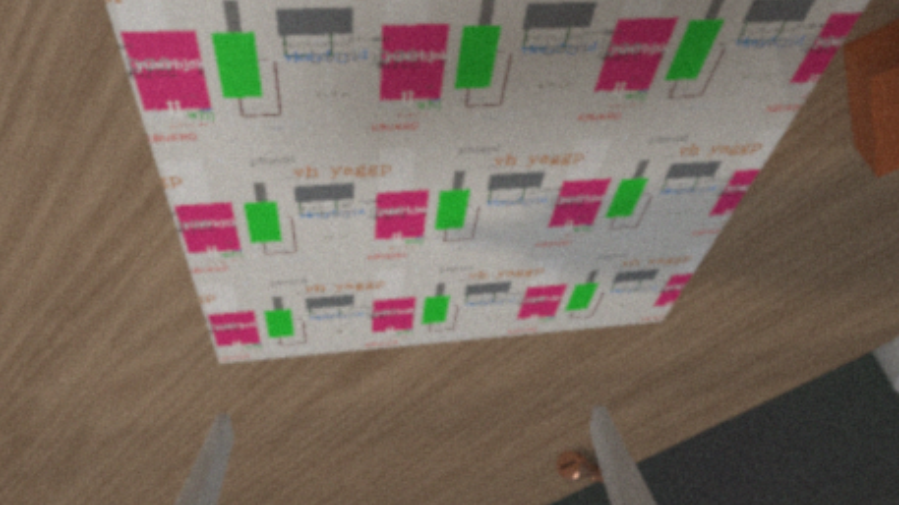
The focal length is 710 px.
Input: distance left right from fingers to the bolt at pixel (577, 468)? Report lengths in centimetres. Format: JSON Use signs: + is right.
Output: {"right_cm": 10.8}
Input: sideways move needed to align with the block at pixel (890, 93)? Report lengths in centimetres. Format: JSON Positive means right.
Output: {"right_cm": 14.6}
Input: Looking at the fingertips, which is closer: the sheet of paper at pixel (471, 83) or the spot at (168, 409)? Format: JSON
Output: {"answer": "sheet of paper at pixel (471, 83)"}
